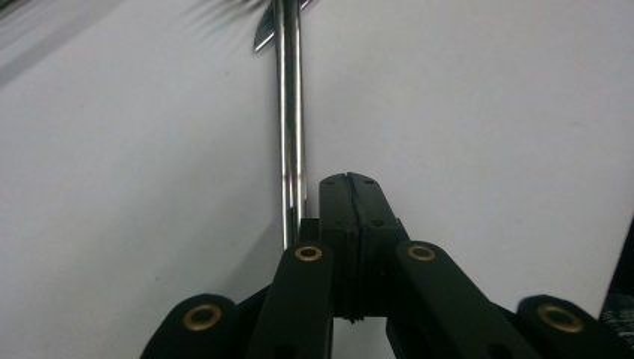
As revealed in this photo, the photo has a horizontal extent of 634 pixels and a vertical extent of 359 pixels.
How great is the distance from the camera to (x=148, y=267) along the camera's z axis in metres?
0.111

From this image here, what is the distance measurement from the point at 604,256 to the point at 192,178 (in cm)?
15.8

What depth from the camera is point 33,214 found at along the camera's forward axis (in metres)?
0.115

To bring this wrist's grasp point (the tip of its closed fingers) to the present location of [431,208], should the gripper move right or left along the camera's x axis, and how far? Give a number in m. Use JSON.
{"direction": "right", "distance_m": 0.034}

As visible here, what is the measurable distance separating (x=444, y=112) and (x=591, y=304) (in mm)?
88

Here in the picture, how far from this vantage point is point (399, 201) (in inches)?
4.89

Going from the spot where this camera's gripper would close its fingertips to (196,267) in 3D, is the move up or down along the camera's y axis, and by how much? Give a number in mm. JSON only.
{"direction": "down", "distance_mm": 23}

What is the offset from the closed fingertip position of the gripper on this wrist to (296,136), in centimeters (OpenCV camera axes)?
(-1.8, -2.5, 1.7)

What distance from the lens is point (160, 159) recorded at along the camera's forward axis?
12.5 centimetres

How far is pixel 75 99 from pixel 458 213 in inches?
6.32

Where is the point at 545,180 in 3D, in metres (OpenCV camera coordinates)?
(0.093, 0.000, 0.131)

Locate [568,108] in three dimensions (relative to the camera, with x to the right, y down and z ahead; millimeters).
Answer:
(113, -32, 144)

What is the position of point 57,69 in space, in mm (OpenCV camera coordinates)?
(-111, -47, 137)

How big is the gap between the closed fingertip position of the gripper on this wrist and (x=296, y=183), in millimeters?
18

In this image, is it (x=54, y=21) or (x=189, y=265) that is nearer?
(x=189, y=265)

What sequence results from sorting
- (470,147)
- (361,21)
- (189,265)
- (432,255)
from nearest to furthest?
(432,255) → (189,265) → (470,147) → (361,21)

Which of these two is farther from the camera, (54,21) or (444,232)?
(54,21)

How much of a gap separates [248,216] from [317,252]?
53 millimetres

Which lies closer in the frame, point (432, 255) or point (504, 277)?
point (432, 255)

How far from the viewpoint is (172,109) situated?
13.3cm

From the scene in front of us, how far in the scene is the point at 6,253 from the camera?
0.362 ft

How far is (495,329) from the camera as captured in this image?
5.1 cm

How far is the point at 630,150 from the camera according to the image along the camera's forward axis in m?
0.138

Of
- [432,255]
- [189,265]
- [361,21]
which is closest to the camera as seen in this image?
[432,255]

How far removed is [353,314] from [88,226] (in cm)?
9.8

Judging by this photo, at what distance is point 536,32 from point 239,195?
162mm

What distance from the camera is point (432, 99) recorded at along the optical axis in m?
0.142
